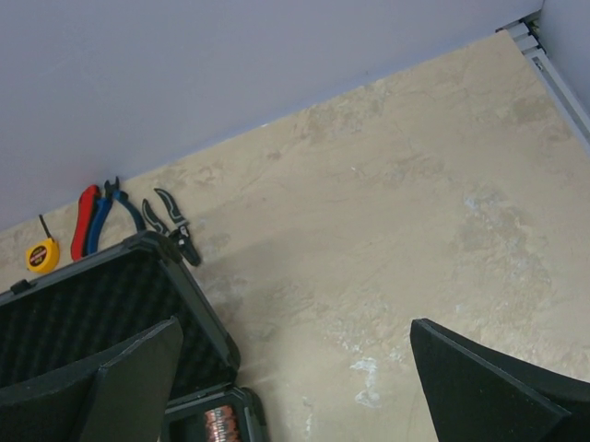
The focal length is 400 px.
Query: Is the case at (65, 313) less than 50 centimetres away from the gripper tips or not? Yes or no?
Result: yes
